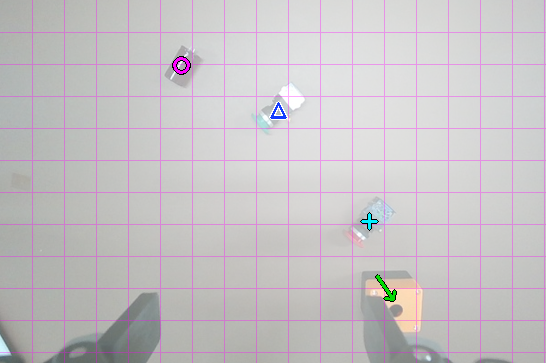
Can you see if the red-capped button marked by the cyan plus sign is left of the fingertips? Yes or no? no
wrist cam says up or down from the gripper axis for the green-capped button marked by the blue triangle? Up, in its own frame.
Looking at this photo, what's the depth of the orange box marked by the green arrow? Looks like 512mm.
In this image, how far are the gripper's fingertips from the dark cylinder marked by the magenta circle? roughly 419mm
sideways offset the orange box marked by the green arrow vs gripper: Roughly 171mm right for the orange box marked by the green arrow.
